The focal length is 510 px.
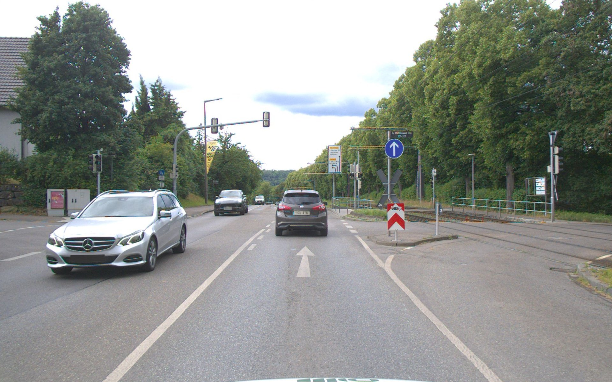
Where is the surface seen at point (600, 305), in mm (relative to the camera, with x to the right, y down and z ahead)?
(3964, 1540, 7048)

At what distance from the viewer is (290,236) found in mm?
16988

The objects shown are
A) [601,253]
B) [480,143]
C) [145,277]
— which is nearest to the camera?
[145,277]

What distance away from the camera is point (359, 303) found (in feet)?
23.3

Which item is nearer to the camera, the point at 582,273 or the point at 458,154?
the point at 582,273

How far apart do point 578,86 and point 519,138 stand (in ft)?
18.4

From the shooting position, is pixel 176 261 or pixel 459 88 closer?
pixel 176 261

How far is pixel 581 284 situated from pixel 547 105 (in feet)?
79.8

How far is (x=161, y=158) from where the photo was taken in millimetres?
43884

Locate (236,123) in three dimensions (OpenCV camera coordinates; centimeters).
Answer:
(-480, -392, 3298)

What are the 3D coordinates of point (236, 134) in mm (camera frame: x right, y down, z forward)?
(-10408, -7128, 71614)

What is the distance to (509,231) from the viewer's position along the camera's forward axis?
19.5 m

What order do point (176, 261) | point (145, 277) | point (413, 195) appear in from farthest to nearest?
point (413, 195), point (176, 261), point (145, 277)

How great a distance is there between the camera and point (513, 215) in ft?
99.3

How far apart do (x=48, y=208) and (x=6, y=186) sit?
2.39 metres

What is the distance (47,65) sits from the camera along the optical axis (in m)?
27.8

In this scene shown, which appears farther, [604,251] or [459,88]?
[459,88]

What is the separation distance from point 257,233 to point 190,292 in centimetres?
1069

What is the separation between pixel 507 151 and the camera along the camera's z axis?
3398cm

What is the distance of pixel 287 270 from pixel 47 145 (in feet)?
86.4

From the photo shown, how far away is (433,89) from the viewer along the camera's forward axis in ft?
144

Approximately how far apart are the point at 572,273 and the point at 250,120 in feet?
82.3

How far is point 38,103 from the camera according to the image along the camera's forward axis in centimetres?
2841
